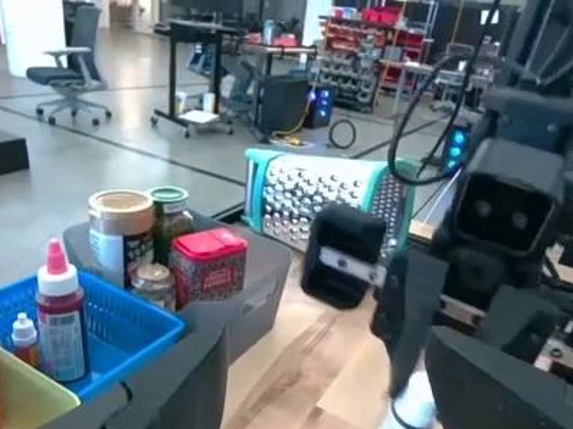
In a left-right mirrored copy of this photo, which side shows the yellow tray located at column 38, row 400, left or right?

Right.

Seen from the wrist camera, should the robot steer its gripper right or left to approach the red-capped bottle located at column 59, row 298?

Left.

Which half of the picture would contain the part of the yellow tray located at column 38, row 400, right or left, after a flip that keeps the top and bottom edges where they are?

Right.

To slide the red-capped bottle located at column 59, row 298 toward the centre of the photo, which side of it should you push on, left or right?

Left.

